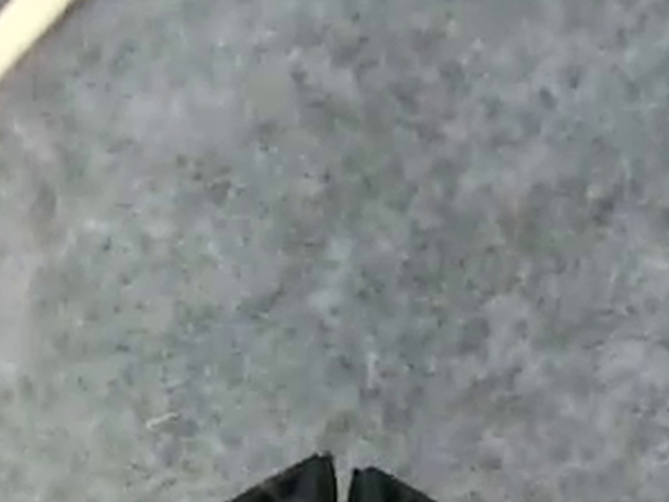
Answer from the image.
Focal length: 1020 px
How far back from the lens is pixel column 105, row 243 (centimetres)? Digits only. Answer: 14
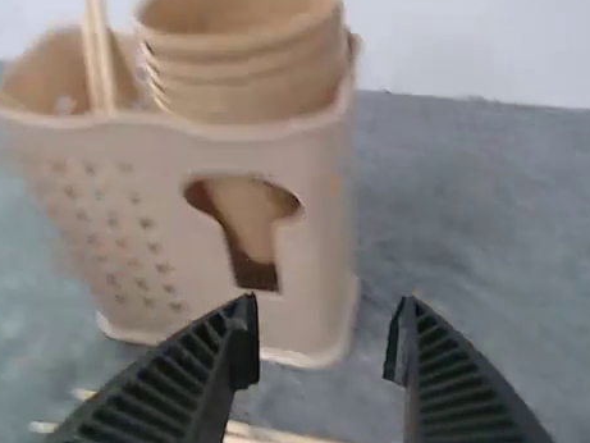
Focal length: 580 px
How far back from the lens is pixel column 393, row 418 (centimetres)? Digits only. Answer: 27
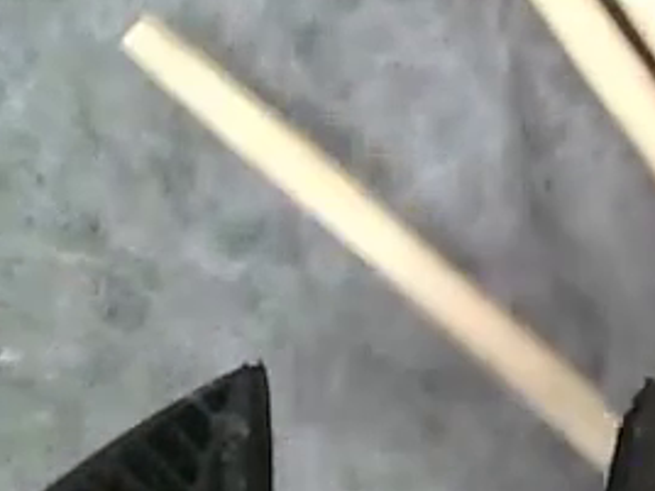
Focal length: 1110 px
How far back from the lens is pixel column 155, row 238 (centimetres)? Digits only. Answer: 14
